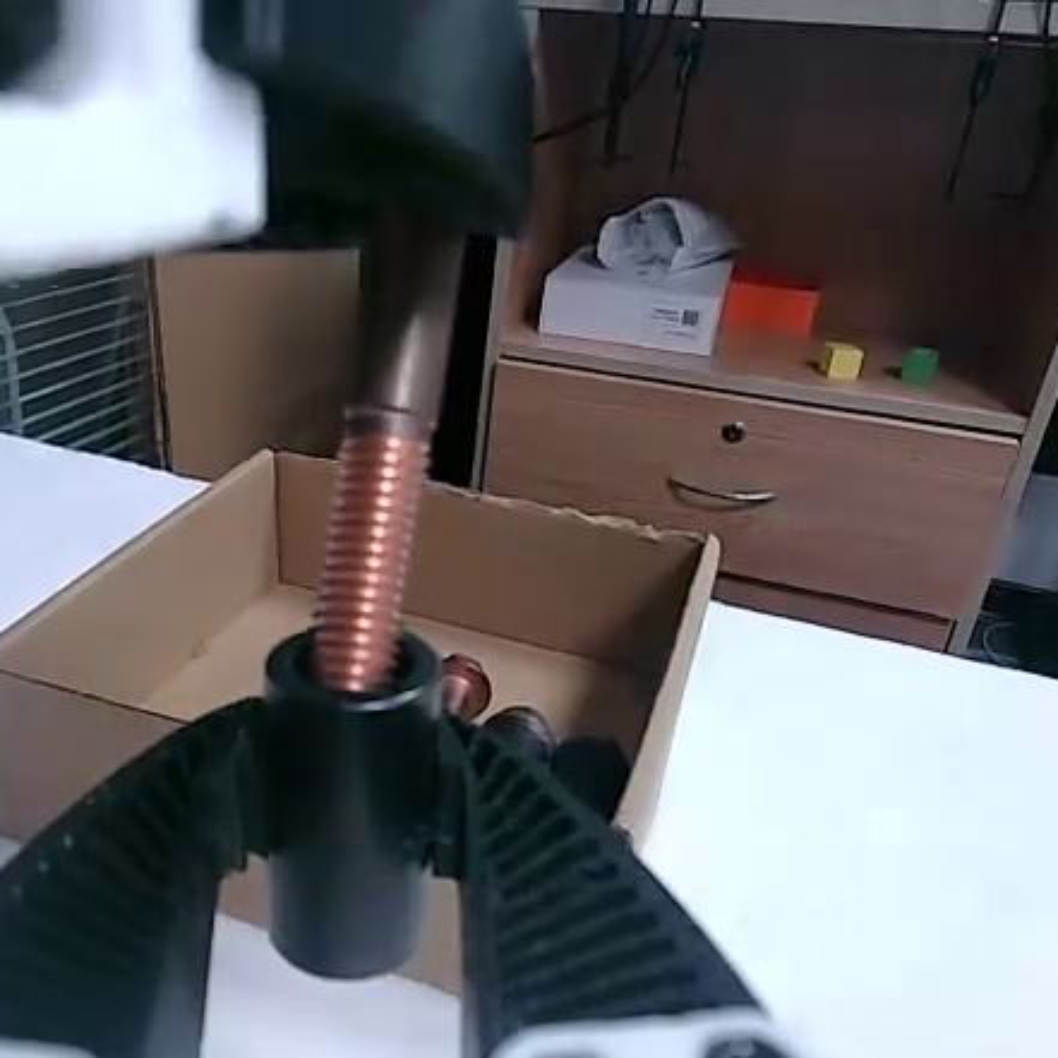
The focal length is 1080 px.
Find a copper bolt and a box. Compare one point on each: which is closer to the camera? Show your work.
Copper bolt: pixel (469, 689), depth ≈ 30.8 cm
Box: pixel (665, 313), depth ≈ 110.6 cm
Compare the depths: 30.8 < 110.6
Closer to the camera: copper bolt
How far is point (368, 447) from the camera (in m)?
0.114
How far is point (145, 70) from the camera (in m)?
0.101
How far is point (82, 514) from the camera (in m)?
0.433
